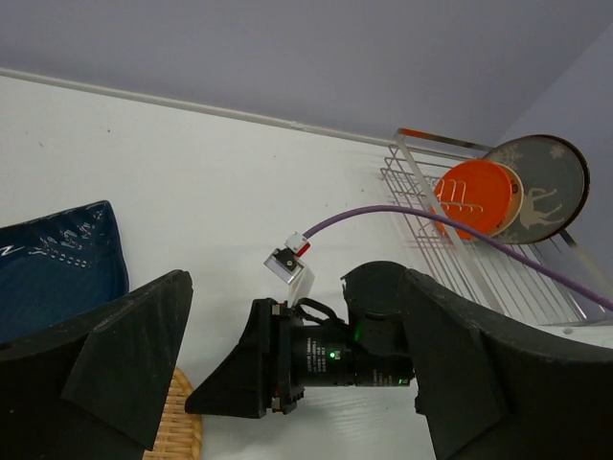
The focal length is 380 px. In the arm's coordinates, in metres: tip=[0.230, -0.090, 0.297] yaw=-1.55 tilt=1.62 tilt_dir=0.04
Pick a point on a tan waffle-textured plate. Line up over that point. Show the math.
Tan waffle-textured plate: pixel (179, 433)
Going straight down, the gripper lands at: (191, 442)
Offset right in the image ≈ -0.012 m
Offset up in the image ≈ 0.007 m
Image right, in the arm's axes = (cos(yaw), sin(yaw)) = (cos(-1.55), sin(-1.55)) = (0.021, -1.000)
Image up, in the arm's axes = (-sin(yaw), cos(yaw)) = (1.000, 0.021)
Move = offset right · image right + offset up · image up = -0.012 · (0.021, -1.000) + 0.007 · (1.000, 0.021) = (0.007, 0.012) m
New position = tip + move = (0.230, -0.090) + (0.007, 0.012) = (0.237, -0.078) m
Length of the move = √(0.007² + 0.012²) = 0.014 m
Lined up before moving (within 0.02 m)? 0.014 < 0.02, so yes
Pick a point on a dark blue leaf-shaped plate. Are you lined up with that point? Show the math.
Dark blue leaf-shaped plate: pixel (62, 265)
Going straight down, the gripper lands at: (191, 442)
Offset right in the image ≈ -0.166 m
Offset up in the image ≈ 0.151 m
Image right, in the arm's axes = (cos(yaw), sin(yaw)) = (cos(-1.55), sin(-1.55)) = (0.021, -1.000)
Image up, in the arm's axes = (-sin(yaw), cos(yaw)) = (1.000, 0.021)
Move = offset right · image right + offset up · image up = -0.166 · (0.021, -1.000) + 0.151 · (1.000, 0.021) = (0.148, 0.169) m
New position = tip + move = (0.230, -0.090) + (0.148, 0.169) = (0.378, 0.079) m
Length of the move = √(0.148² + 0.169²) = 0.225 m
Lined up (within 0.02 m)? 0.225 ≥ 0.02, so no
